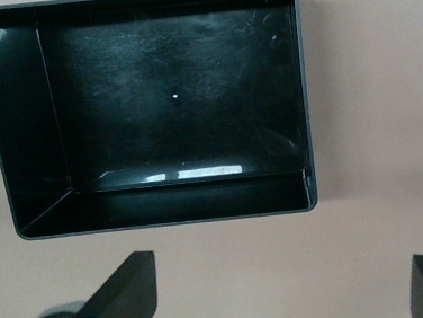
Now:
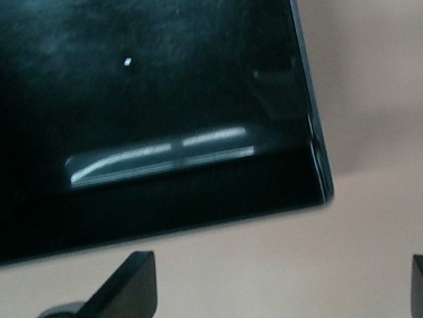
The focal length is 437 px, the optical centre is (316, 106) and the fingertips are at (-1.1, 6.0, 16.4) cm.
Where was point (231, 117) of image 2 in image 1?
[246, 145]
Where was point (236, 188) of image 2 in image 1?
[247, 194]
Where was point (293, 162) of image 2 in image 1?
[288, 182]
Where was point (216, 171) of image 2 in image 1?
[229, 184]
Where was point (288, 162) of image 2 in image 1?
[284, 182]
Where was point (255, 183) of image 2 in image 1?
[261, 191]
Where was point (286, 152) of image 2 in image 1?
[283, 175]
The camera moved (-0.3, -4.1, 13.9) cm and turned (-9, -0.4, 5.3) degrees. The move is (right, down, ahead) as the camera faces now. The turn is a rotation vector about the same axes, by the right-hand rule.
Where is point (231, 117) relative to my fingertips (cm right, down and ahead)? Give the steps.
In image 1: (246, 145)
Lens distortion: small
Without the rotation = (246, 145) rotated by (9, 0.4, -5.3) degrees = (250, 82)
Parallax in y = 82 - 117 = -35 px
Pixels from centre = 82 - 106 = -24 px
Depth = (focal length × move down - pixels from centre × move ahead) / parallax = (437 × (-4.1) - (-24) × 13.9) / (-35) = (-1791.7 - (-333.6)) / (-35) = -1458.1 / (-35) = 41.7 cm
Right of the camera = (x - centre x) × depth / focal length = (231 - 316) × 41.7 / 437 = -8.1 cm
Down from the camera = (y - centre y) × depth / focal length = (117 - 106) × 41.7 / 437 = 1.0 cm
Offset = (right, down, depth) - fingertips = (-8.1, 1.0, 41.7) - (-1.1, 6.0, 16.4) = (-7.0, -5.0, 25.3) cm
If I closed now, would that point be between the fingertips? no
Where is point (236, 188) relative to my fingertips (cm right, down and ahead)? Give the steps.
In image 1: (247, 194)
Lens distortion: small
Without the rotation = (247, 194) rotated by (9, 0.4, -5.3) degrees = (257, 130)
Parallax in y = 130 - 188 = -58 px
Pixels from centre = 130 - 106 = 24 px
Depth = (focal length × move down - pixels from centre × move ahead) / parallax = (437 × (-4.1) - 24 × 13.9) / (-58) = (-1791.7 - 333.6) / (-58) = -2125.3 / (-58) = 36.6 cm
Right of the camera = (x - centre x) × depth / focal length = (236 - 316) × 36.6 / 437 = -6.7 cm
Down from the camera = (y - centre y) × depth / focal length = (188 - 106) × 36.6 / 437 = 6.9 cm
Offset = (right, down, depth) - fingertips = (-6.7, 6.9, 36.6) - (-1.1, 6.0, 16.4) = (-5.6, 0.9, 20.2) cm
If I closed now, would that point be between the fingertips? no
